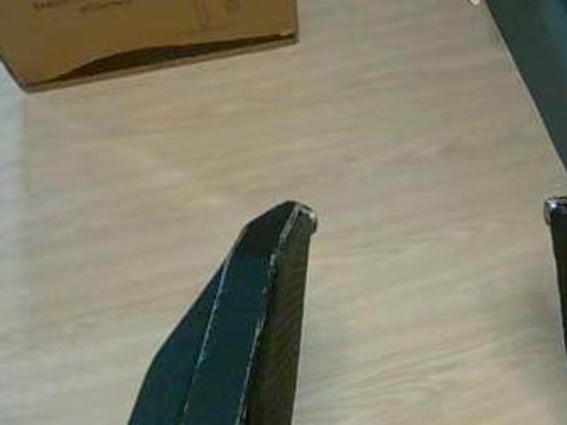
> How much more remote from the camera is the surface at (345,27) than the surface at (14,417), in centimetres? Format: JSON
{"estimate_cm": 20}
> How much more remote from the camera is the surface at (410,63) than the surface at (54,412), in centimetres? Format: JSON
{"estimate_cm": 16}
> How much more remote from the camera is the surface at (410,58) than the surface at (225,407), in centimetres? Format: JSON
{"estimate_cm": 95}
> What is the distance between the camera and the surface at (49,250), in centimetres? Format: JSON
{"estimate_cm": 95}
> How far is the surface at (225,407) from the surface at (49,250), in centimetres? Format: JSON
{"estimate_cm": 92}
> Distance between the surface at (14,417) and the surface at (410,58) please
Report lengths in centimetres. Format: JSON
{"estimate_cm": 70}
